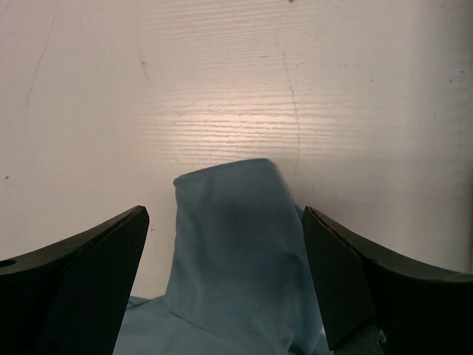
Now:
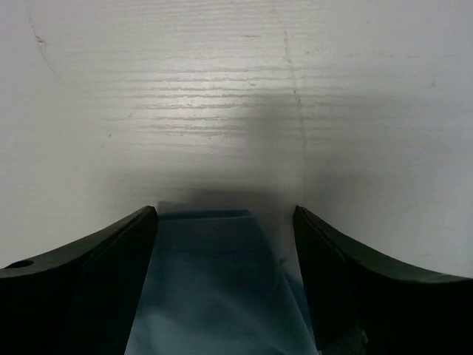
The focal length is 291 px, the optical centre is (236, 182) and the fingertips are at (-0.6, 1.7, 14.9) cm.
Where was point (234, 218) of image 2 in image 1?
[254, 165]
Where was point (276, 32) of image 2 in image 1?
[278, 54]
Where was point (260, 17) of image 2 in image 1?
[269, 46]
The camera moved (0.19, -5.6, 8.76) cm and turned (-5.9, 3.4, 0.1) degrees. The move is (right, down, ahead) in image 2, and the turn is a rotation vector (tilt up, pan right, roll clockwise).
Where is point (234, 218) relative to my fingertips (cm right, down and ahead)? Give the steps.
Same point in image 1: (254, 165)
Lens distortion: small
Corrected for the turn = (254, 165) rotated by (5.9, -3.4, -0.1) degrees = (237, 135)
Disparity in y = 135 - 218 = -83 px
Pixels from centre = 135 - 182 = -47 px
Depth = (focal length * move down - pixels from centre * move ahead) / disparity = (291 * (-5.6) - (-47) * 8.76) / (-83) = (-1629.6 - (-411.72)) / (-83) = -1217.88 / (-83) = 14.7 cm
Right of the camera = (x - centre x) * depth / focal length = (234 - 236) * 14.7 / 291 = -0.1 cm
Down from the camera = (y - centre y) * depth / focal length = (218 - 182) * 14.7 / 291 = 1.8 cm
From the fingertips = (right, down, depth) - fingertips = (-0.1, 1.8, 14.7) - (-0.6, 1.7, 14.9) = (0.5, 0.1, -0.2) cm
Between the fingers? yes
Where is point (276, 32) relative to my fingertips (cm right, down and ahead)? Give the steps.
Same point in image 1: (278, 54)
Lens distortion: small, but there's too little parallax to triangulate reliably
Estimated depth: about 13.0 cm
Right of the camera = (x - centre x) * depth / focal length = (276 - 236) * 13.0 / 291 = 1.8 cm
Down from the camera = (y - centre y) * depth / focal length = (32 - 182) * 13.0 / 291 = -6.7 cm
From the fingertips = (right, down, depth) - fingertips = (1.8, -6.7, 13.0) - (-0.6, 1.7, 14.9) = (2.4, -8.4, -1.9) cm
Between the fingers? no
